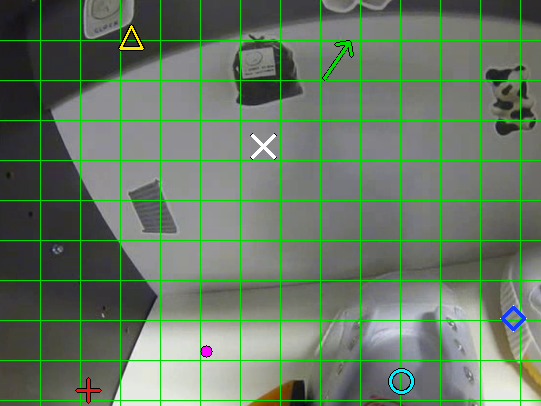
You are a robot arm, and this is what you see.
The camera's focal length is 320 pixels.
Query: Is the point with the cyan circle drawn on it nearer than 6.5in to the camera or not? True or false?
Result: True.
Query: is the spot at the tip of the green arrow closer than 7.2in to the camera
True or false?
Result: True.
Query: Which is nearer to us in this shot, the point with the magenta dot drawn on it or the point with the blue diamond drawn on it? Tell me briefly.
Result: The point with the blue diamond drawn on it is closer to the camera.
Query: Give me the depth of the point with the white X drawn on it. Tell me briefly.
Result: The point with the white X drawn on it sits about 7.1in away.
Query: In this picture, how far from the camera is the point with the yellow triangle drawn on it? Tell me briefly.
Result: Its depth is about 5.8in.
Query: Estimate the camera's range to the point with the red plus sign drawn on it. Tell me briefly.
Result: The camera is 5.8in from the point with the red plus sign drawn on it.
